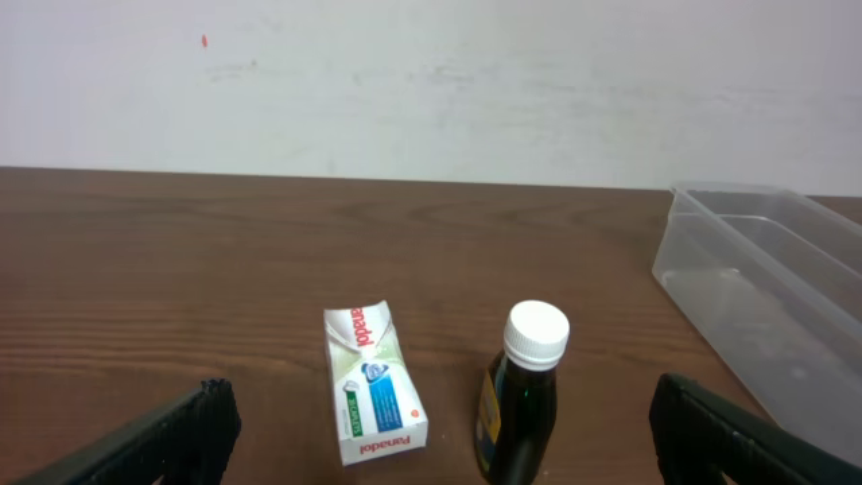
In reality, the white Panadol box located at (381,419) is 4.7 centimetres wide.
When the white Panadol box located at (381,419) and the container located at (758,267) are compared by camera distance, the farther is the container.
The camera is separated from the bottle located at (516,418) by 22.1 centimetres.
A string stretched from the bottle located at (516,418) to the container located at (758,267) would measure 22.5 centimetres.
